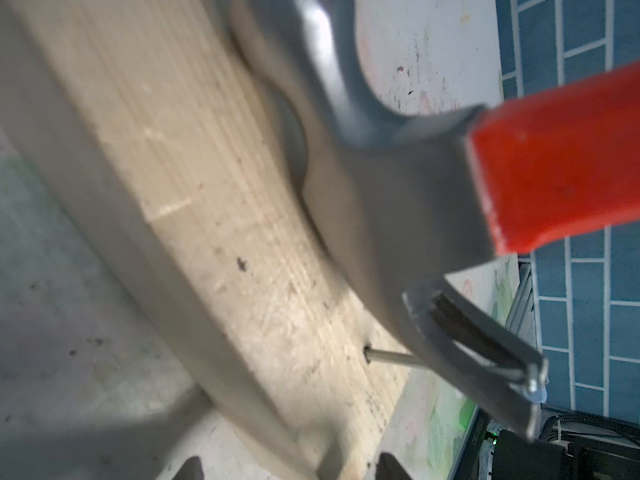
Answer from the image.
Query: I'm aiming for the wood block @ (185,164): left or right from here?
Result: Left, no doubt.
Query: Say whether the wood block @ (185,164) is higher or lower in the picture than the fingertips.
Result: The wood block @ (185,164) is higher in the picture.
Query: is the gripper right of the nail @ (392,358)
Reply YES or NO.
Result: NO
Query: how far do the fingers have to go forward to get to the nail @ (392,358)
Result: Looks like 2.2 cm.
